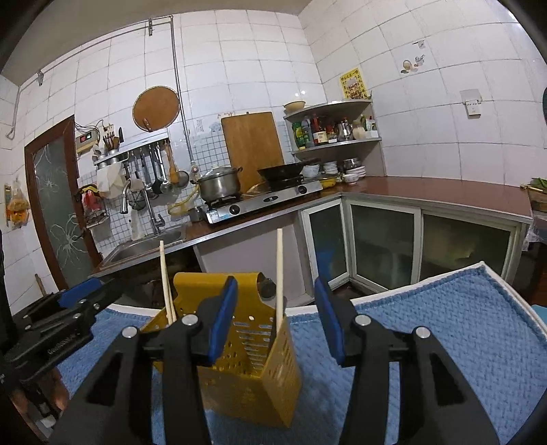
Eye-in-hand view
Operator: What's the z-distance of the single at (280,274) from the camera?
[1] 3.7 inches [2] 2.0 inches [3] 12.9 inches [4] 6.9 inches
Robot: 4
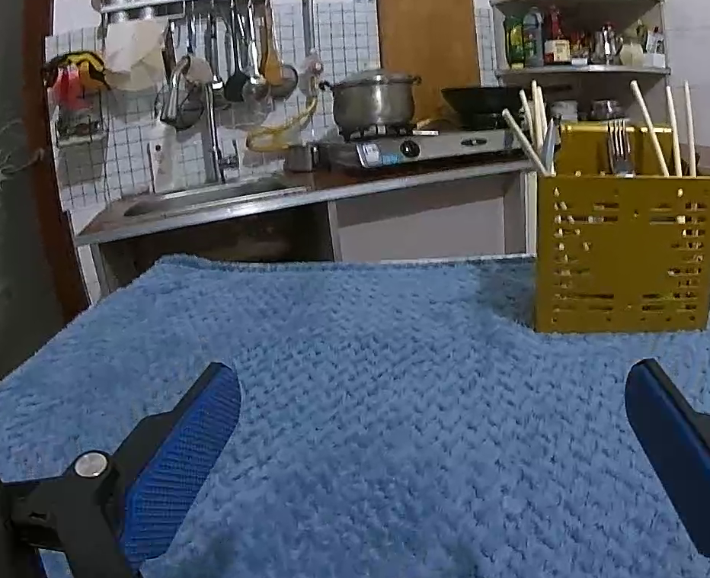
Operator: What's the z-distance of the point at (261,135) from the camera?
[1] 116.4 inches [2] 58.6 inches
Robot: 2
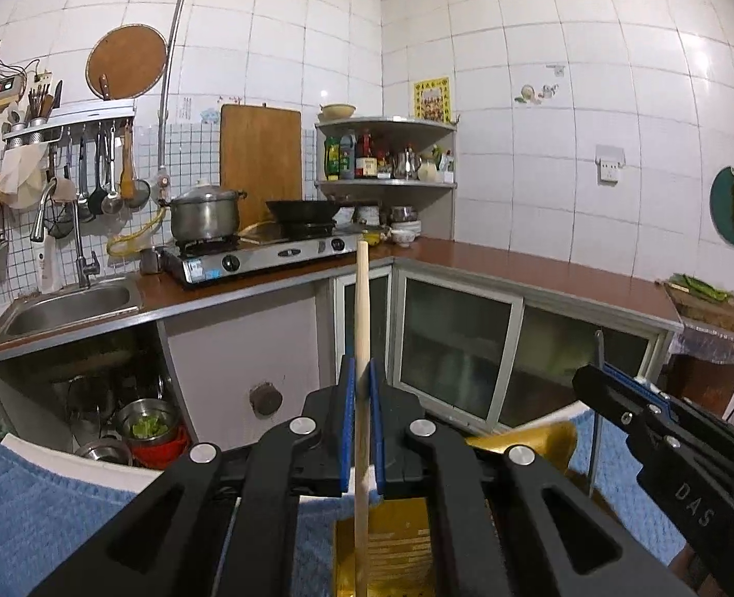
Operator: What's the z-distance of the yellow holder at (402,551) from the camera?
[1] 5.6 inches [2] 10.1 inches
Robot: 1
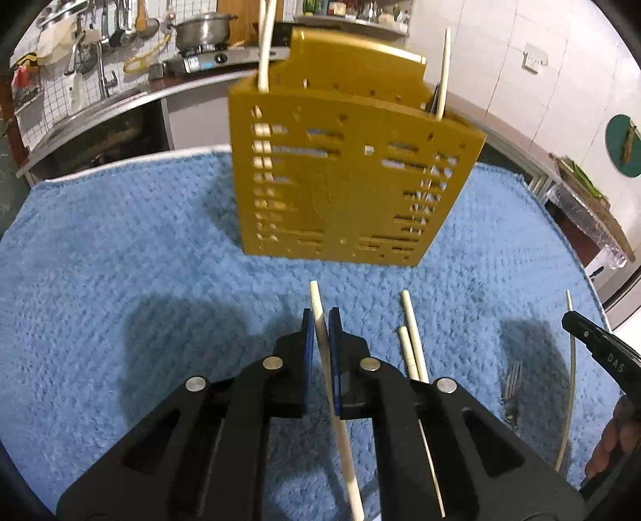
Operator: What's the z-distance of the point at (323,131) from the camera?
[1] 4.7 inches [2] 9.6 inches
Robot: 1
